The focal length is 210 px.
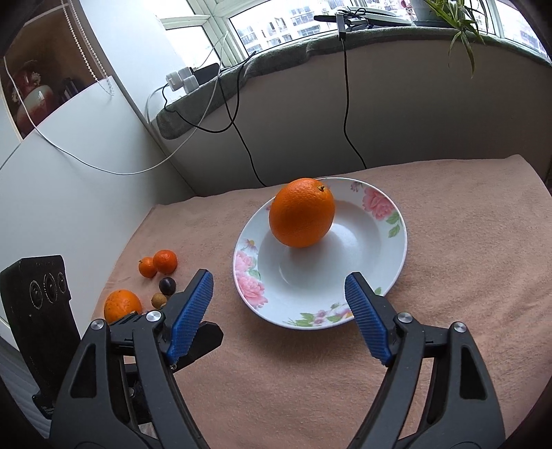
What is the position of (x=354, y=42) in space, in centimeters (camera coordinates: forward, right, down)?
(24.4, 12.7, -28.9)

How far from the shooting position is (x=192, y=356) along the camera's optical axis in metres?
0.096

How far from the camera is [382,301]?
83 millimetres

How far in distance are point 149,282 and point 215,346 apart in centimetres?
27.0

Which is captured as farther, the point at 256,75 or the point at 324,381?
the point at 256,75

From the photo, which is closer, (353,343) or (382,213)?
(353,343)

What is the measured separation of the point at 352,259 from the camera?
199 mm

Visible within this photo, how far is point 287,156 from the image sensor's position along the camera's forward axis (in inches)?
17.68

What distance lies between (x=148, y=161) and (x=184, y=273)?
37.8cm

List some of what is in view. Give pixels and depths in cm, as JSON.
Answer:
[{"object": "power strip", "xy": [183, 78], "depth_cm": 39.6}, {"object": "white floral plate", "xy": [386, 256], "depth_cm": 16.8}, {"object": "big orange", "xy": [302, 211], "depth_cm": 18.8}]

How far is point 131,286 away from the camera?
0.321 metres

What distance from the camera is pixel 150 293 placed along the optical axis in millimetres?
289

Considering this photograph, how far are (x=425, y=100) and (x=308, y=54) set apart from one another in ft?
0.751

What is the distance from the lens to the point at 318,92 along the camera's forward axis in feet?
1.087

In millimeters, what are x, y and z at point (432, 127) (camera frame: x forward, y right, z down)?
(309, 307, -178)

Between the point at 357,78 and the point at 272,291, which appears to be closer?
the point at 272,291

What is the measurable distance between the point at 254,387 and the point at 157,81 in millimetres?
752

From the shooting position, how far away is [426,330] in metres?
0.063
